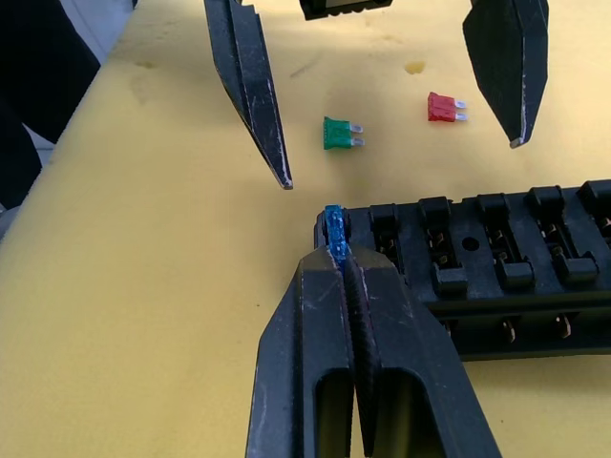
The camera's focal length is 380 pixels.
Checking the green fuse at x=337, y=132 against the blue fuse at x=333, y=229, the one with less depth is the blue fuse.
Measured from the camera, the farther of the surface at x=274, y=120 and the red fuse at x=443, y=107 is the red fuse at x=443, y=107.
Looking through the camera, the surface at x=116, y=399 is about 0.121 m away.
The camera sees the surface at x=516, y=93 at a depth of 0.115 m.
From the viewpoint of this photo, the surface at x=26, y=238 is 0.163 m away.
Looking at the surface at x=386, y=65 and the surface at x=575, y=344, the one further back is the surface at x=386, y=65.
The surface at x=425, y=232 is at a depth of 0.123 m.
As the crow flies, the green fuse at x=337, y=132 to the blue fuse at x=333, y=229 is 0.092 m.
